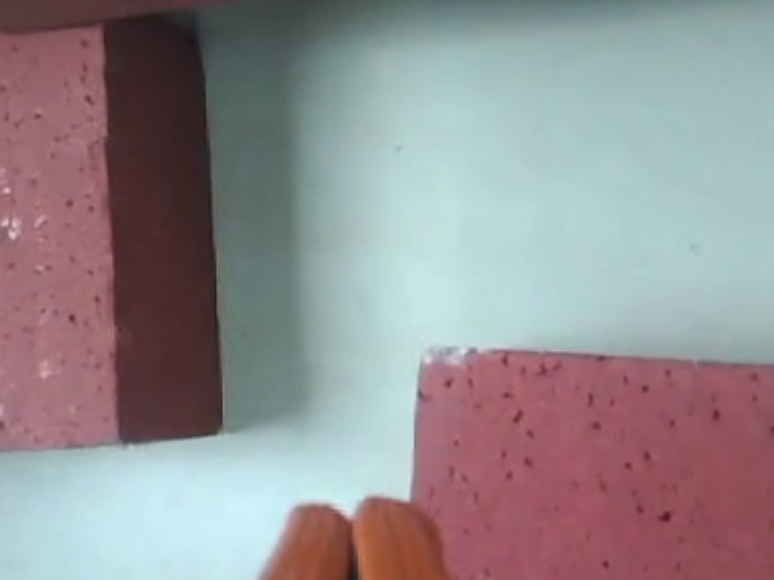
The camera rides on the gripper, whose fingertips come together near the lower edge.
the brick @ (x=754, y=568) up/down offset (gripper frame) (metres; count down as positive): 0.037
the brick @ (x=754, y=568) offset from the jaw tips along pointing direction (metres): 0.054
